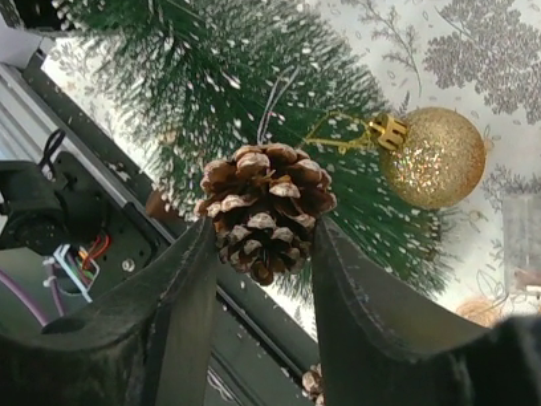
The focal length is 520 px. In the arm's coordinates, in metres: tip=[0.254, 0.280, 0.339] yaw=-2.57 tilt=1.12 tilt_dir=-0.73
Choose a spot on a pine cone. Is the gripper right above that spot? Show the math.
Pine cone: pixel (269, 194)
Going straight down, the gripper lands at: (261, 231)
Gap right in the picture ≈ 0.009 m
Gap up in the picture ≈ 0.008 m
Picture right, in the arm's axes = (cos(yaw), sin(yaw)) = (cos(-2.57), sin(-2.57)) = (-0.841, -0.541)
Picture up, in the arm's axes = (-sin(yaw), cos(yaw)) = (0.541, -0.841)
Move = gap right * picture right + gap up * picture up = 0.009 * (-0.841, -0.541) + 0.008 * (0.541, -0.841) = (-0.003, -0.012) m
Goal = tip + move = (0.254, 0.280) + (-0.003, -0.012) = (0.251, 0.268) m
Distance to move = sqrt((-0.003)^2 + (-0.012)^2) = 0.012 m
Lined up (within 0.02 m)? 0.012 < 0.02, so yes
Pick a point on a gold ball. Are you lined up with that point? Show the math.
Gold ball: pixel (435, 170)
Going straight down, the gripper lands at: (261, 231)
Gap right in the picture ≈ 0.038 m
Gap up in the picture ≈ 0.022 m
Picture right, in the arm's axes = (cos(yaw), sin(yaw)) = (cos(-2.57), sin(-2.57)) = (-0.841, -0.541)
Picture up, in the arm's axes = (-sin(yaw), cos(yaw)) = (0.541, -0.841)
Move = gap right * picture right + gap up * picture up = 0.038 * (-0.841, -0.541) + 0.022 * (0.541, -0.841) = (-0.020, -0.039) m
Goal = tip + move = (0.254, 0.280) + (-0.020, -0.039) = (0.234, 0.241) m
Distance to move = sqrt((-0.020)^2 + (-0.039)^2) = 0.044 m
Lined up (within 0.02 m)? 0.044 >= 0.02, so no
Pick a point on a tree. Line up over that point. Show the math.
Tree: pixel (190, 21)
Going straight down, the gripper lands at: (261, 231)
Gap right in the picture ≈ -0.016 m
Gap up in the picture ≈ 0.062 m
Picture right, in the arm's axes = (cos(yaw), sin(yaw)) = (cos(-2.57), sin(-2.57)) = (-0.841, -0.541)
Picture up, in the arm's axes = (-sin(yaw), cos(yaw)) = (0.541, -0.841)
Move = gap right * picture right + gap up * picture up = -0.016 * (-0.841, -0.541) + 0.062 * (0.541, -0.841) = (0.047, -0.043) m
Goal = tip + move = (0.254, 0.280) + (0.047, -0.043) = (0.301, 0.237) m
Distance to move = sqrt(0.047^2 + (-0.043)^2) = 0.064 m
Lined up to begin with (within 0.02 m)? 0.064 >= 0.02, so no
